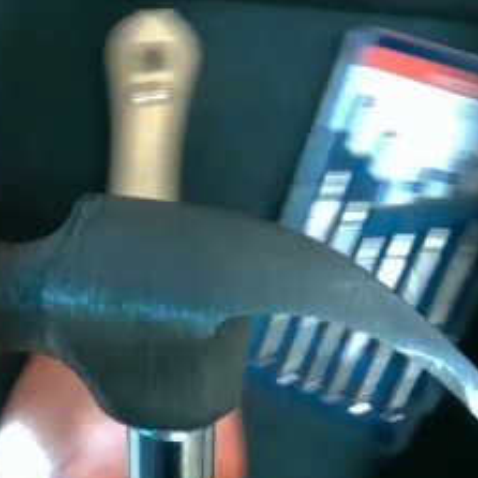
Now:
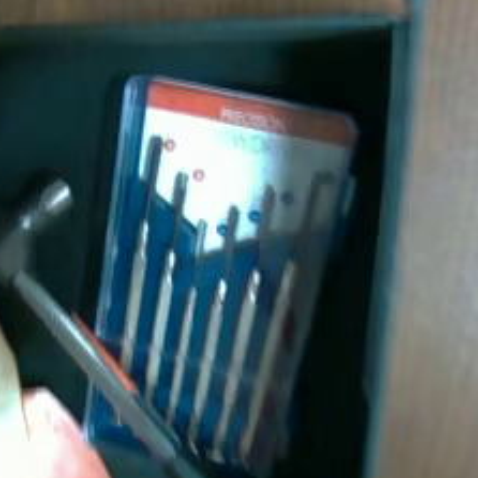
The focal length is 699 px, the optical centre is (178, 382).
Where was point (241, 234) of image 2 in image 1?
[431, 192]
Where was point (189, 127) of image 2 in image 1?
[399, 88]
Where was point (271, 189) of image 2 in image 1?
[470, 154]
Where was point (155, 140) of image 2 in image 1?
[360, 97]
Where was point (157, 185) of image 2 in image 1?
[351, 139]
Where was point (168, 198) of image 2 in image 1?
[360, 152]
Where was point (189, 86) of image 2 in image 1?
[410, 47]
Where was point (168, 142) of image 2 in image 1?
[369, 99]
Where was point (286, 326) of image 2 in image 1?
[458, 288]
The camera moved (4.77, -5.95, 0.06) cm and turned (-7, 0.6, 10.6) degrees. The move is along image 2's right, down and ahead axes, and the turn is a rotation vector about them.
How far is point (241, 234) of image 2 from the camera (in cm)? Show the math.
In image 1: (431, 192)
Lens distortion: small
With the camera's turn undone = (431, 192) rotated by (7, -0.6, -10.6) degrees = (385, 53)
Parallax in y = 53 - 234 = -181 px
Pixels from centre = 53 - 382 = -329 px
Depth = (focal length * move down - pixels from centre * move ahead) / parallax = (699 * (-5.95) - (-329) * 0.06) / (-181) = (-4159.05 - (-19.74)) / (-181) = -4139.31 / (-181) = 22.9 cm
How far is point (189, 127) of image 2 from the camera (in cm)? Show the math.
In image 1: (399, 88)
Lens distortion: small
With the camera's turn undone = (399, 88) rotated by (7, -0.6, -10.6) degrees = (336, -55)
Parallax in y = -55 - 127 = -182 px
Pixels from centre = -55 - 382 = -437 px
Depth = (focal length * move down - pixels from centre * move ahead) / parallax = (699 * (-5.95) - (-437) * 0.06) / (-182) = (-4159.05 - (-26.22)) / (-182) = -4132.83 / (-182) = 22.7 cm
